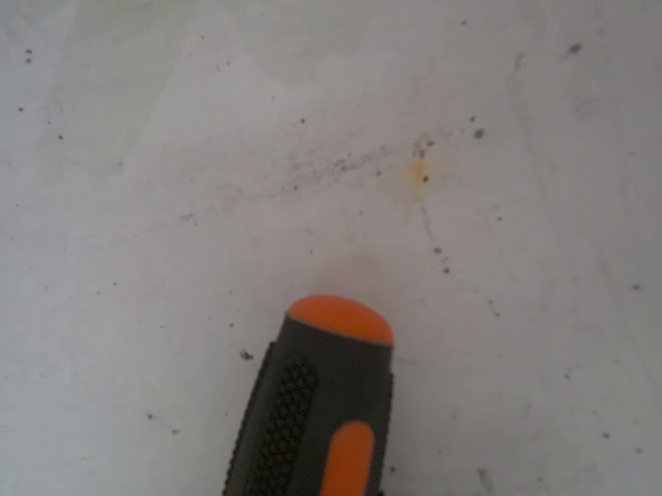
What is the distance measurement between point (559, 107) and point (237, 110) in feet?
0.25

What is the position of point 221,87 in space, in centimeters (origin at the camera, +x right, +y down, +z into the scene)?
(-3.0, -3.9, 11.2)

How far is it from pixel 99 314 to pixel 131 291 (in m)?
0.01

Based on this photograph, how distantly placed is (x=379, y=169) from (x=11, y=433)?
0.12m

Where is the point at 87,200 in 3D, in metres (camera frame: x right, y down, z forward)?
(-0.068, -0.012, 0.110)

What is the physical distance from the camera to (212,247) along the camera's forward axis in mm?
106

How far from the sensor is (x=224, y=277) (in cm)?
10.5

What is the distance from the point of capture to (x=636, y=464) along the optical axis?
3.66 inches

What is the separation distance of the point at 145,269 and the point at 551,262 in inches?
3.97

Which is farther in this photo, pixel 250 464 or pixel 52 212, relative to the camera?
pixel 52 212

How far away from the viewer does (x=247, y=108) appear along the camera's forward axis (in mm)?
111

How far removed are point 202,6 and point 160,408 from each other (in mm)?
101

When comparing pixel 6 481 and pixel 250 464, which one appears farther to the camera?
pixel 6 481

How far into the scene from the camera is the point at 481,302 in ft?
0.33

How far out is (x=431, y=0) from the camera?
0.11 m

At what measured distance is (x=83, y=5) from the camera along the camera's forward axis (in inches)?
4.64

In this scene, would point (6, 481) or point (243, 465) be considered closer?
point (243, 465)

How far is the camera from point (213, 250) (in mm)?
106

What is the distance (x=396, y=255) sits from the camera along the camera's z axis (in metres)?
0.10

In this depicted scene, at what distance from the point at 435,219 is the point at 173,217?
0.220 ft

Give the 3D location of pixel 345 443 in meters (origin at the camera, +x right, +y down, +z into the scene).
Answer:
(0.003, 0.033, 0.070)
